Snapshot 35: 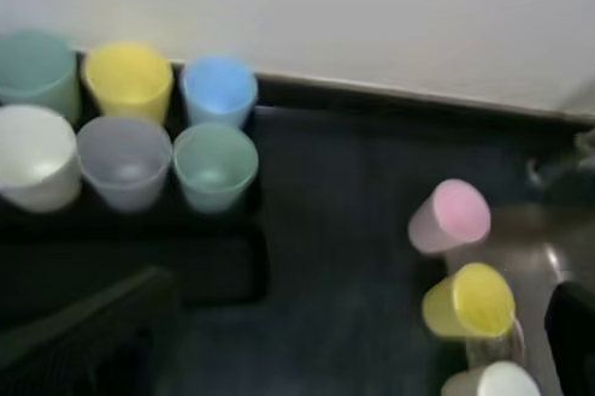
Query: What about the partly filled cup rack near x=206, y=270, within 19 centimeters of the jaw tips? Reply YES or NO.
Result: NO.
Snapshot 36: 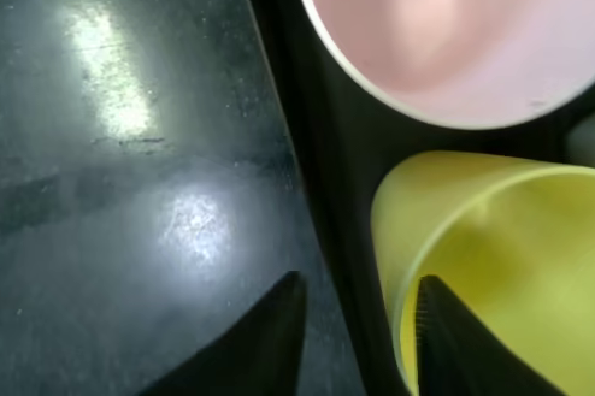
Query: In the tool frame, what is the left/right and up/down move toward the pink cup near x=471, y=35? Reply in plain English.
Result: 4.3 centimeters right and 5.8 centimeters up in the gripper's frame.
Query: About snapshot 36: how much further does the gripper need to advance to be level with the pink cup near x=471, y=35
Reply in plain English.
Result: Looks like 9.0 centimeters.
